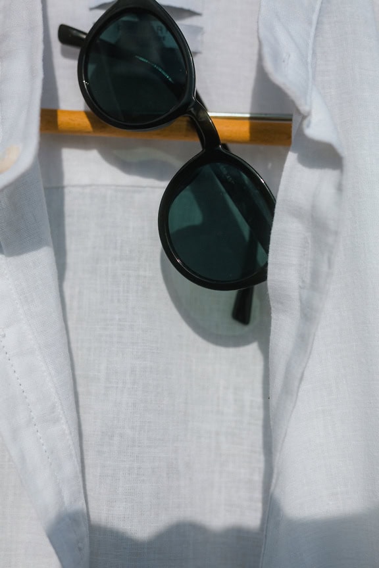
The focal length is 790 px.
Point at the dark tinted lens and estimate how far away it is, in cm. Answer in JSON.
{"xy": [221, 223], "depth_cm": 32.6}
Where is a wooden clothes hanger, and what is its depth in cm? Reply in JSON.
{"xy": [177, 128], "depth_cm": 33.0}
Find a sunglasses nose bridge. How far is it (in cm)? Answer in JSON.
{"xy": [204, 125], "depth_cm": 31.9}
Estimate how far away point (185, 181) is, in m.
0.324
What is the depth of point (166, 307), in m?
0.342
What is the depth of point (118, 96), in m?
0.327
